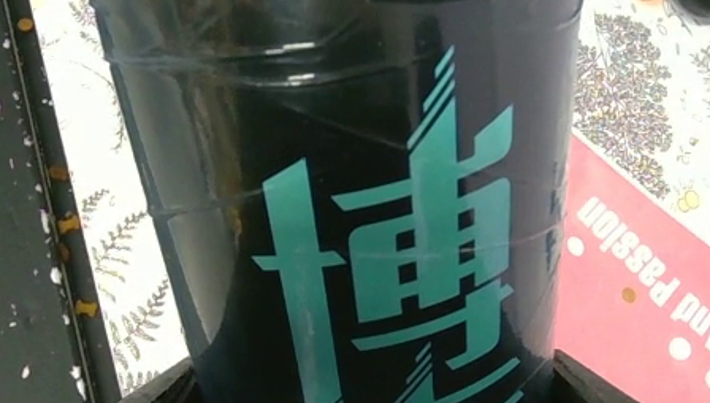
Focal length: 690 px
which farther pixel <333, 387> or pixel <693, 300>: pixel <693, 300>
farther from lens, pixel <192, 340> or pixel <7, 246>: pixel <7, 246>
pixel <230, 256> camera depth: 88 mm
